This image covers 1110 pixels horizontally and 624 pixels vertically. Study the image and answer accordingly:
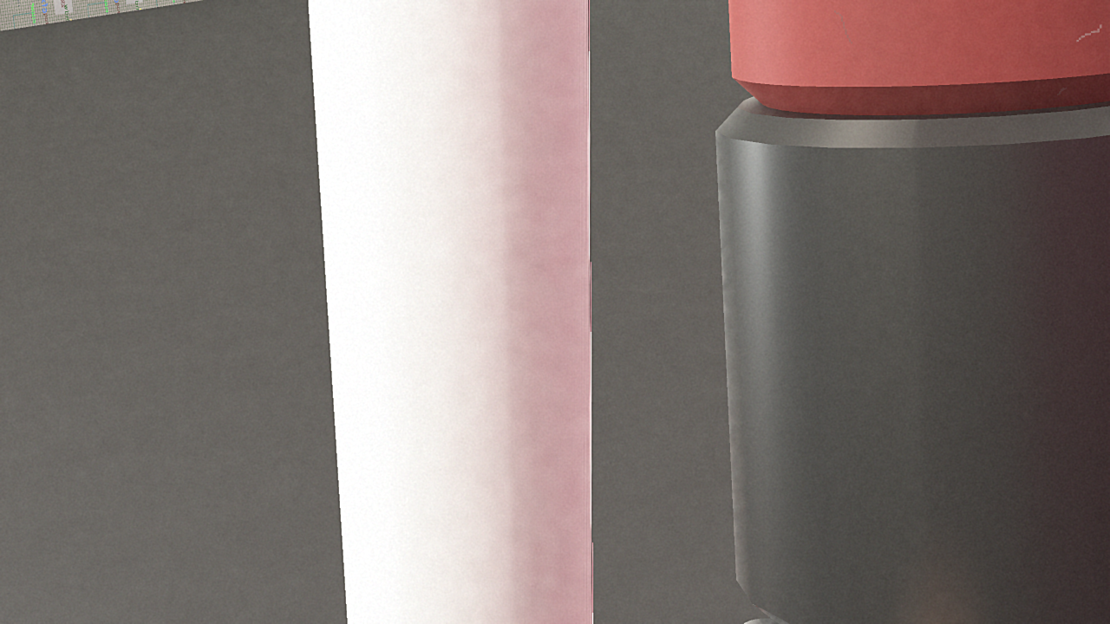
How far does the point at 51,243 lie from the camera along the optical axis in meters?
2.200

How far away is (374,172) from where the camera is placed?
1.447 ft

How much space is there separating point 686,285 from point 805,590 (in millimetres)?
1624

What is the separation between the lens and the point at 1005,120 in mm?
182

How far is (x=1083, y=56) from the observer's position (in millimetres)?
183

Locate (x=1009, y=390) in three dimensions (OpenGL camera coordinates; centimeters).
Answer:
(4.2, -0.7, -18.4)

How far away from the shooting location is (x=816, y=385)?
192 mm

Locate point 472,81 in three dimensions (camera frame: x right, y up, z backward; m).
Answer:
(-0.018, 0.049, -0.429)

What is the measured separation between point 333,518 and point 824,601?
106.5 cm

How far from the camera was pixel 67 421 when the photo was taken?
1496mm

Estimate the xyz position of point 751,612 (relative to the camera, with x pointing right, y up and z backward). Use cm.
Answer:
(10.4, -15.9, -105.7)

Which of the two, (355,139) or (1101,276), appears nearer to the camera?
(1101,276)

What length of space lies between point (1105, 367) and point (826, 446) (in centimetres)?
2.7

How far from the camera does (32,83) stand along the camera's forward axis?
3.828 metres

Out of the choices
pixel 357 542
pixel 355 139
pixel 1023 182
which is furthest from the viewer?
pixel 357 542

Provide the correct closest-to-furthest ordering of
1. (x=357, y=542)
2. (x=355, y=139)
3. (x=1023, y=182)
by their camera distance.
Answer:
(x=1023, y=182), (x=355, y=139), (x=357, y=542)

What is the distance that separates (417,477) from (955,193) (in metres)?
0.299

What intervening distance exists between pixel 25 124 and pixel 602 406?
6.640 ft

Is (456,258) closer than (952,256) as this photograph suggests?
No

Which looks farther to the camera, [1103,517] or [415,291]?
[415,291]

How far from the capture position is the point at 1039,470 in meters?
0.186

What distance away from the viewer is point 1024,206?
7.14 inches

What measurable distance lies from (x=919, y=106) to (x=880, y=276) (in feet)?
0.053
